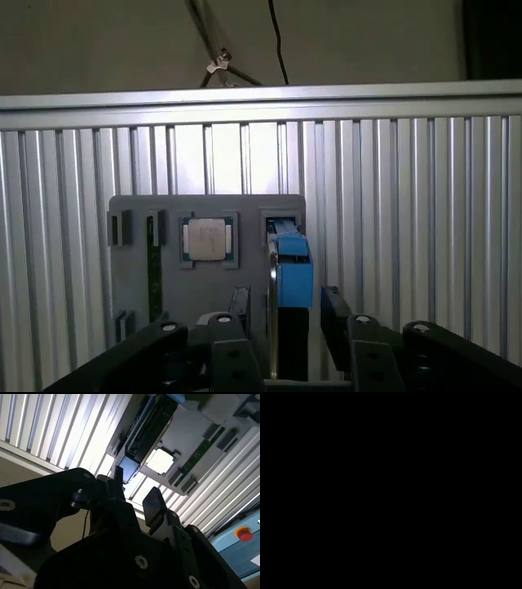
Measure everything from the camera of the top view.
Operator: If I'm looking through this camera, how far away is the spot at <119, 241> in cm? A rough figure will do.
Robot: about 32 cm
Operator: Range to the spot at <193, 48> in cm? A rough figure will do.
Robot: about 108 cm
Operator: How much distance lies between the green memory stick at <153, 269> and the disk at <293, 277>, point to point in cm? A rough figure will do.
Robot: about 19 cm
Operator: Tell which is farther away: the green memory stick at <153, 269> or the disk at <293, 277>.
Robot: the green memory stick
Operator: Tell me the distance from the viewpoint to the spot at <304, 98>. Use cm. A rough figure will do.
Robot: about 34 cm
